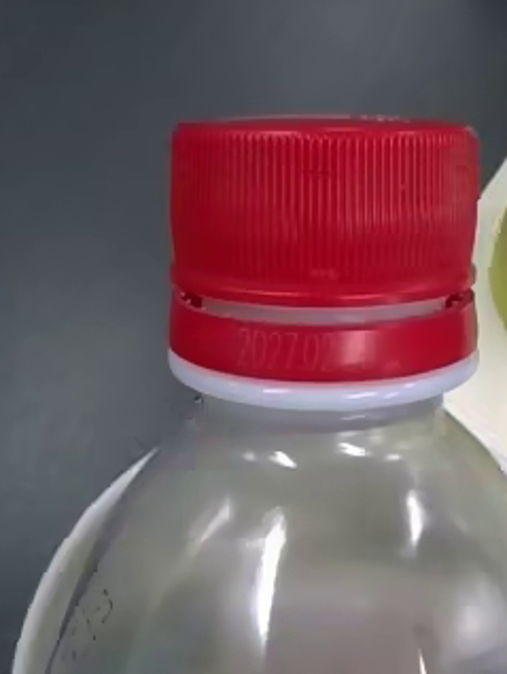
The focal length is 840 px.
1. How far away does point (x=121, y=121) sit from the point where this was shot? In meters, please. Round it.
1.47
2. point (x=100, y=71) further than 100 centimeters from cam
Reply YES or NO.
YES
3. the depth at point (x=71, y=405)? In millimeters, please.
1330
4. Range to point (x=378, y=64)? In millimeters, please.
1473
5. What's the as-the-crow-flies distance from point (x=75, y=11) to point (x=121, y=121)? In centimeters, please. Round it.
23
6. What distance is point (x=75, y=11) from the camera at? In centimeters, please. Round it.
154
